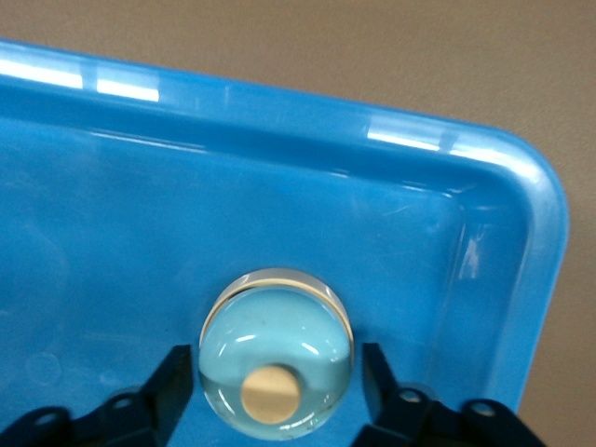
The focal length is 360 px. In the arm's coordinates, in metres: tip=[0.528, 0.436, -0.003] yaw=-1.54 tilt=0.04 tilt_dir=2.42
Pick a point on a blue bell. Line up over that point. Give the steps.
Blue bell: pixel (277, 359)
Where the gripper would land: (276, 356)
Error right in the image ≈ 0.005 m
Error up in the image ≈ 0.021 m
Image right, in the arm's axes = (cos(yaw), sin(yaw)) = (cos(-1.54), sin(-1.54)) = (0.031, -1.000)
Image up, in the arm's axes = (-sin(yaw), cos(yaw)) = (1.000, 0.031)
Move = error right * image right + error up * image up = 0.005 * (0.031, -1.000) + 0.021 * (1.000, 0.031) = (0.021, -0.004) m
Goal = tip + move = (0.528, 0.436) + (0.021, -0.004) = (0.549, 0.432) m
Length of the move = sqrt(0.021^2 + (-0.004)^2) = 0.021 m
Lined up to begin with (within 0.02 m)? 0.021 >= 0.02, so no
